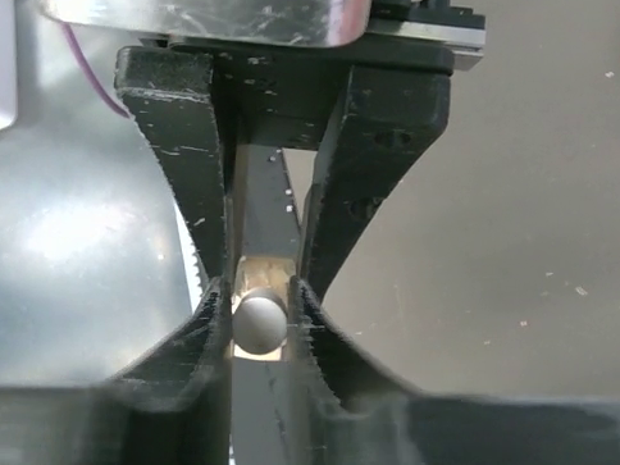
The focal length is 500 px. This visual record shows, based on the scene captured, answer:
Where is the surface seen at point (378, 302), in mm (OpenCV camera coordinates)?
(60, 62, 450)

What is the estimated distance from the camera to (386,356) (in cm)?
44.0

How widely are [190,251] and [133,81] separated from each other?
42.8cm

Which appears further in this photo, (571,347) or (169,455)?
(571,347)

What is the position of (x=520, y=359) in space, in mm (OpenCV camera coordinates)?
(165, 100, 406)

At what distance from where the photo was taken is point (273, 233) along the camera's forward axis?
488mm

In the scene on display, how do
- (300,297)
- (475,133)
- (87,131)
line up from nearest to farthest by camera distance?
(300,297), (475,133), (87,131)

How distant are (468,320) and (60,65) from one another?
573 mm

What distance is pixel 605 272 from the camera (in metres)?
0.397

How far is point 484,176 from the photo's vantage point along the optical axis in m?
0.437

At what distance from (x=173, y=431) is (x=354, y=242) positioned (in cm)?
11.2

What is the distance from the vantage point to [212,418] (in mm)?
69

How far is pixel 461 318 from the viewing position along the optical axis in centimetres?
42.5

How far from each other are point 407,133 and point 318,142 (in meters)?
0.065

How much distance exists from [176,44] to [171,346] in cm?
6.0

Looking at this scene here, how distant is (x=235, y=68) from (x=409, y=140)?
0.139ft

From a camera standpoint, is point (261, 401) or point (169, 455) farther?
point (261, 401)

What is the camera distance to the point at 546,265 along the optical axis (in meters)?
0.411

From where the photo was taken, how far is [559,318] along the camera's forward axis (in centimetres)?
40.2

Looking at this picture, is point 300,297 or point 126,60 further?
point 300,297

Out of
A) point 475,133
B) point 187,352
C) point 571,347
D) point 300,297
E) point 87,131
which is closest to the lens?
point 187,352

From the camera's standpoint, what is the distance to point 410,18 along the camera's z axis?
108 mm

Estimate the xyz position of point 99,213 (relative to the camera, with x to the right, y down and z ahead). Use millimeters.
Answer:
(-243, -22, 563)
